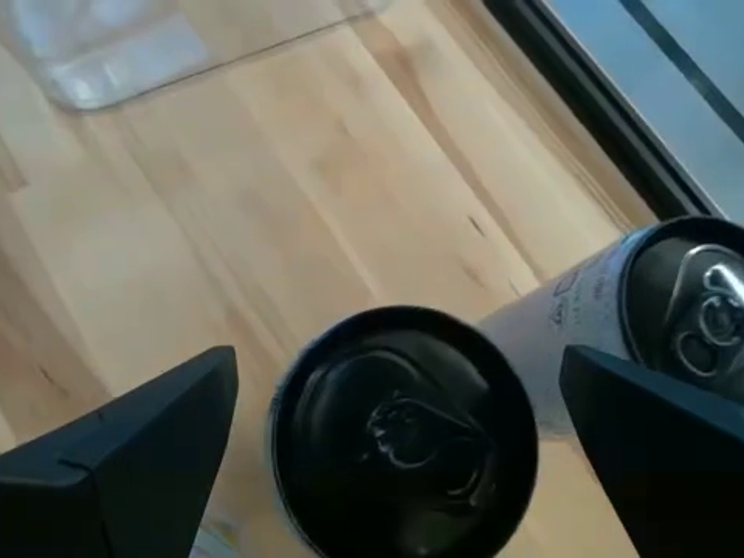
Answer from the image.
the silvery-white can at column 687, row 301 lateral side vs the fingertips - Right.
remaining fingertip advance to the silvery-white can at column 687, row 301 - 0.6 in.
